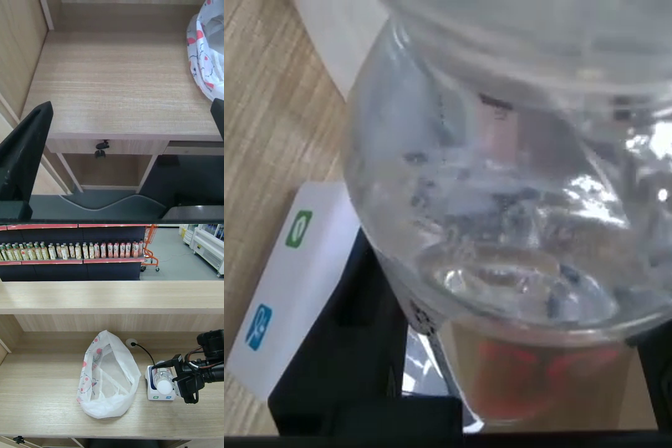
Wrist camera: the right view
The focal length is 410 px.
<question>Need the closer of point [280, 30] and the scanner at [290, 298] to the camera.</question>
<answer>the scanner at [290, 298]</answer>
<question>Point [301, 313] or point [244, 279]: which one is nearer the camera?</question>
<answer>point [301, 313]</answer>
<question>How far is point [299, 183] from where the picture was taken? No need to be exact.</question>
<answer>0.20 m</answer>
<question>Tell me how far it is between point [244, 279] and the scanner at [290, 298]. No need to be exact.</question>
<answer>0.05 m</answer>
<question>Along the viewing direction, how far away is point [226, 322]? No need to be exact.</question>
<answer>0.18 m</answer>
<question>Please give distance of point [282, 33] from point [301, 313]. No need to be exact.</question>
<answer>0.13 m</answer>
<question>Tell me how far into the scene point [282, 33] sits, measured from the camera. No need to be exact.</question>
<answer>0.20 m</answer>
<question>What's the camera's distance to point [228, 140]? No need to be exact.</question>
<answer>0.18 m</answer>
